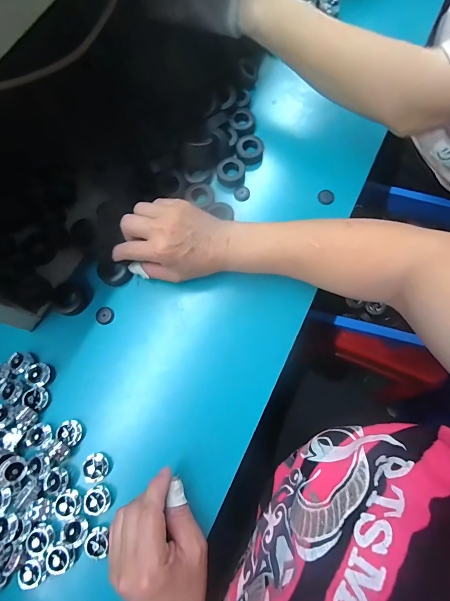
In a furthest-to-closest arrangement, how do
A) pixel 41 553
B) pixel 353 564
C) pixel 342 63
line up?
1. pixel 342 63
2. pixel 41 553
3. pixel 353 564

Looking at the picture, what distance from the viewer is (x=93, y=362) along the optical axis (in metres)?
0.366

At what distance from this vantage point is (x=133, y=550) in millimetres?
260

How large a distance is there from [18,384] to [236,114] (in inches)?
17.27

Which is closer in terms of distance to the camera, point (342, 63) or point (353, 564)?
point (353, 564)

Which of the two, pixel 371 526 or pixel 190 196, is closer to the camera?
pixel 371 526

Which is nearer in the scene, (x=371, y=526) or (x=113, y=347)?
(x=371, y=526)

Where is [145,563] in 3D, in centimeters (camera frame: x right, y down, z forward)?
(-6.1, 20.2, 24.9)

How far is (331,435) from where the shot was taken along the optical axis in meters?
0.284

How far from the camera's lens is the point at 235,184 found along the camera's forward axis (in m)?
0.422

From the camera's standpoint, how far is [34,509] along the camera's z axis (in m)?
0.314

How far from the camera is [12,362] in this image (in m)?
0.352

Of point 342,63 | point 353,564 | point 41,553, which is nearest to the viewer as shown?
point 353,564

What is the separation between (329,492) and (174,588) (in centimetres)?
14.4

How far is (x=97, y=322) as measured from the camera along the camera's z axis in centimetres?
37.8

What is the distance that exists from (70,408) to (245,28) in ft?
1.634

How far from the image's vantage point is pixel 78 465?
335mm

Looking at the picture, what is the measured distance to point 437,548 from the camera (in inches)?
6.32

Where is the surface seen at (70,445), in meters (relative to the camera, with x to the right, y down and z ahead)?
(-0.159, 0.149, 0.334)

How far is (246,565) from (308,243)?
30.2cm

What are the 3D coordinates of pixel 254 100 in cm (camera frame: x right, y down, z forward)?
(4.9, -33.4, 54.0)

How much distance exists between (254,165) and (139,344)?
0.925 feet

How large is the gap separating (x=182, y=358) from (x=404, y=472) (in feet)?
0.826
